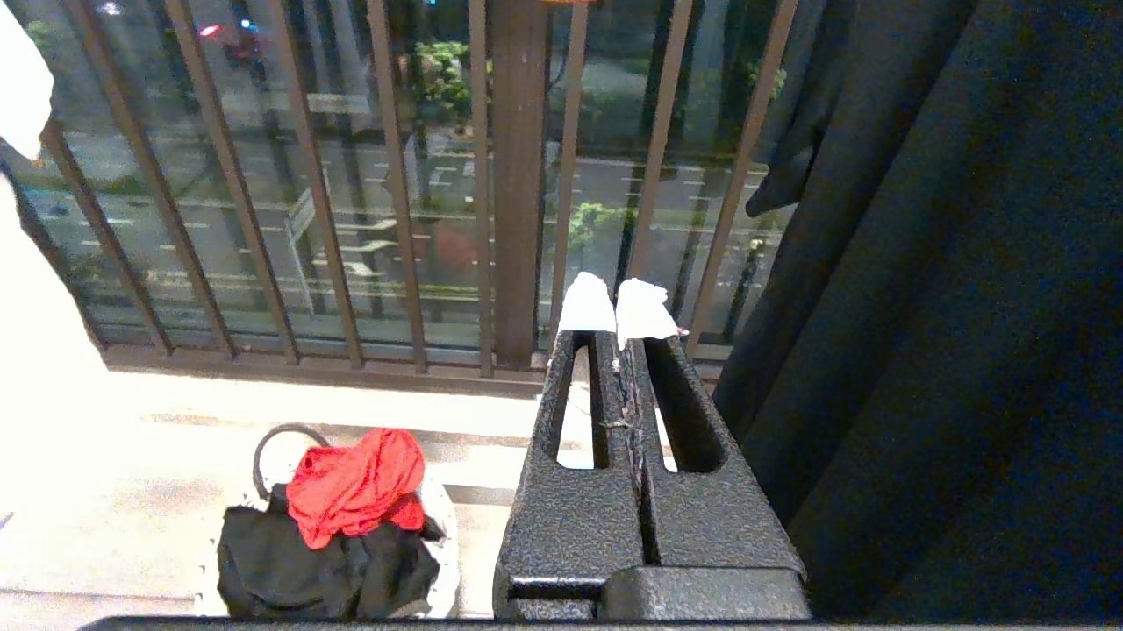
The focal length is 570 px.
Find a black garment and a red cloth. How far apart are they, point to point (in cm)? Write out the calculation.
Black garment: pixel (348, 581), depth ~ 81.3 cm
Red cloth: pixel (353, 485), depth ~ 87.3 cm
Difference across the image ~ 12.3 cm
Depth difference = 87.3 - 81.3 = 6.0 cm
Total distance = sqrt(difference across the image**2 + depth difference**2) = sqrt(12.3**2 + 6.0**2) = 13.7 cm
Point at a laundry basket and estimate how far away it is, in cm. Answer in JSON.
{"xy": [275, 467], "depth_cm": 95.8}
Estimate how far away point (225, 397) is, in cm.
115.4
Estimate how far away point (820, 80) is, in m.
0.747
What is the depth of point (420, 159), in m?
0.891
